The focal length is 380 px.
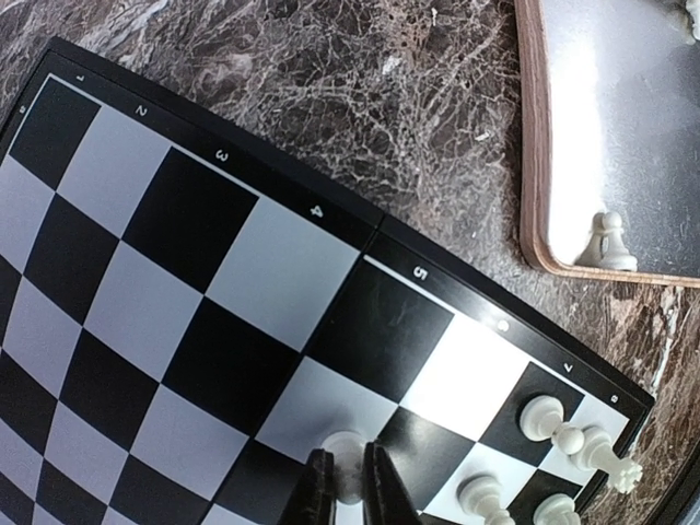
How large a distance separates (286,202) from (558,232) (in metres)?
0.096

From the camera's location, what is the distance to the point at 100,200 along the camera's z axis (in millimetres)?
97

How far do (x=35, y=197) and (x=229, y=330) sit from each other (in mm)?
82

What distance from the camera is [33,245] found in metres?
0.096

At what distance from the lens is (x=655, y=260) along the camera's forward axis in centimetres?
12.3

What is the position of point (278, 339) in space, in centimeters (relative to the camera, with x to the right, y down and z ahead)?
(-1.7, 2.1, 10.2)

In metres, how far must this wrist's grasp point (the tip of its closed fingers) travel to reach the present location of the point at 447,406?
0.035

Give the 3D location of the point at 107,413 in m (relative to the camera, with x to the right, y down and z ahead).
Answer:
(-0.076, 0.049, 0.100)

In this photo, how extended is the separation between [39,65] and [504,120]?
173mm

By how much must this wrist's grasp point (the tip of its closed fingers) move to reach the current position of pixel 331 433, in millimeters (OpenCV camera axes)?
(-5, -4, 12)

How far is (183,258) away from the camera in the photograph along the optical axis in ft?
0.328

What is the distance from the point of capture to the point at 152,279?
100 millimetres

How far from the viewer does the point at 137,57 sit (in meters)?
0.111

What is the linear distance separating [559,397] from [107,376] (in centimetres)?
15.0

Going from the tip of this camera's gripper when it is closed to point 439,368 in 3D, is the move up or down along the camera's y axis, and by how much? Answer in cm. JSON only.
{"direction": "up", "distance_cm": 2.3}

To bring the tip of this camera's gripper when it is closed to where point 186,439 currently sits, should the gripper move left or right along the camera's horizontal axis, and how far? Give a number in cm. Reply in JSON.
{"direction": "left", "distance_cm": 5.1}

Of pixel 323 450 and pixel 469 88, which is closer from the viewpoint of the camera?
pixel 323 450

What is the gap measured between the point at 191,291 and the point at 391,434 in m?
0.072

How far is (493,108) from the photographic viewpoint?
0.391ft

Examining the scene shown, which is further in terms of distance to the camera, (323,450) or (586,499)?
(586,499)

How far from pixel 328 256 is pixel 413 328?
32 mm

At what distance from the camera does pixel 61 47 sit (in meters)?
0.094

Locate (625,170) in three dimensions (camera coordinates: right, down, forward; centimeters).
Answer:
(11.7, -3.9, 12.1)

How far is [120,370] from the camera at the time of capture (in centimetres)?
10.0
